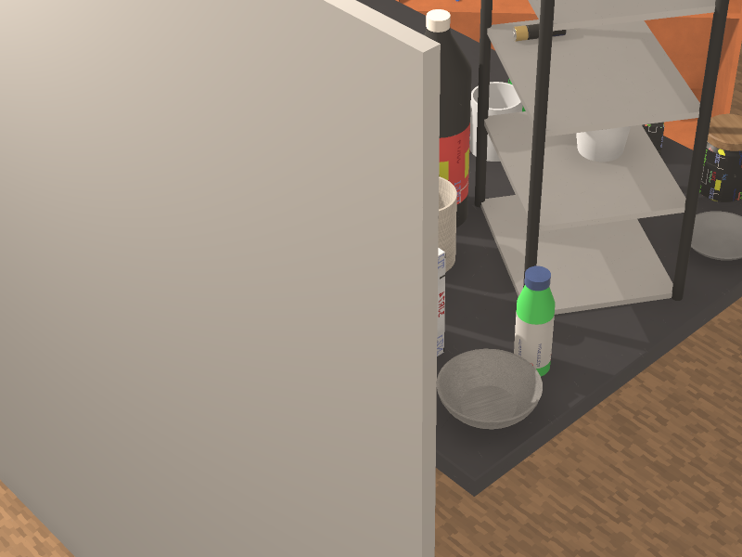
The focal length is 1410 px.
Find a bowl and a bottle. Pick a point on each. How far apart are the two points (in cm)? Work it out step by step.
Bowl: pixel (718, 235), depth ≈ 192.0 cm
Bottle: pixel (535, 319), depth ≈ 166.0 cm
Difference in the image plane ≈ 29.8 cm
Depth difference = 192.0 - 166.0 = 26.0 cm
Distance = sqrt(difference in the image plane^2 + depth difference^2) = sqrt(29.8^2 + 26.0^2) = 39.5 cm
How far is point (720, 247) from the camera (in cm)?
190.0
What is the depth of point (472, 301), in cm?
183.2
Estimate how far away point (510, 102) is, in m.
2.08
